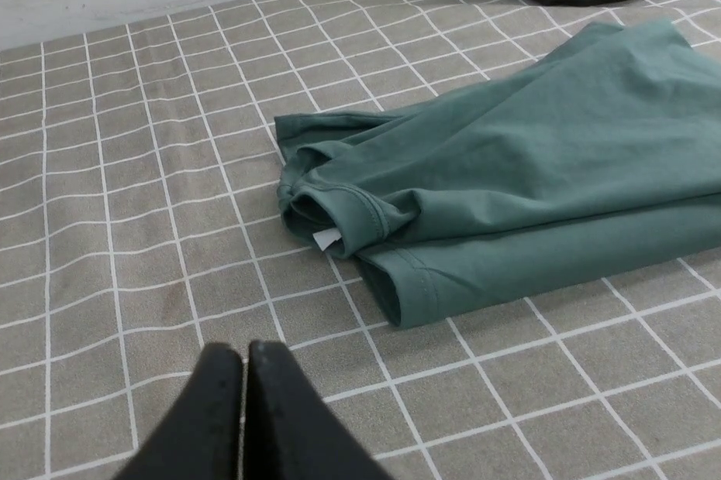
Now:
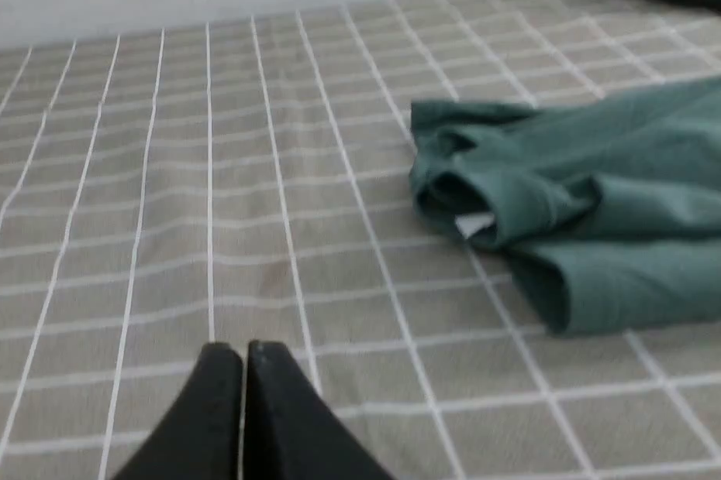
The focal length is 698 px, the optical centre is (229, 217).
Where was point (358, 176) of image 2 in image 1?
[236, 192]
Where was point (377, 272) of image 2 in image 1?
[257, 286]
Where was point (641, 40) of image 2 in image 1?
[467, 32]
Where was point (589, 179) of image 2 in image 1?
[411, 194]
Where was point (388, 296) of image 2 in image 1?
[267, 309]
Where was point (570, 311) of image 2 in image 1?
[401, 311]
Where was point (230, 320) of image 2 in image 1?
[139, 348]
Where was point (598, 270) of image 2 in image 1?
[420, 278]
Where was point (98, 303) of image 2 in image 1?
[20, 346]
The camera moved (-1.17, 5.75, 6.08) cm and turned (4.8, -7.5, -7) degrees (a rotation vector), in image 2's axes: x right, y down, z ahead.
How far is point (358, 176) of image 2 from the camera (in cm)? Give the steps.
Match in image 1: (236, 192)
Lens distortion: small
Without the rotation = (236, 192) rotated by (-4.8, 7.5, 7) degrees = (327, 257)
Parallax in y = 257 − 176 = 81 px
Pixels from centre = 257 − 217 = 40 px
Depth = (focal length × move down − pixels from centre × move ahead) / parallax = (698 × 5.75 − 40 × 6.08) / 81 = (4013.5 − 243.2) / 81 = 3770.3 / 81 = 46.5 cm
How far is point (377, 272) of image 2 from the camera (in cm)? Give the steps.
Match in image 1: (257, 286)
Lens distortion: small
Without the rotation = (257, 286) rotated by (-4.8, 7.5, 7) degrees = (338, 356)
Parallax in y = 356 − 272 = 84 px
Pixels from centre = 356 − 217 = 139 px
Depth = (focal length × move down − pixels from centre × move ahead) / parallax = (698 × 5.75 − 139 × 6.08) / 84 = (4013.5 − 845.12) / 84 = 3168.38 / 84 = 37.7 cm
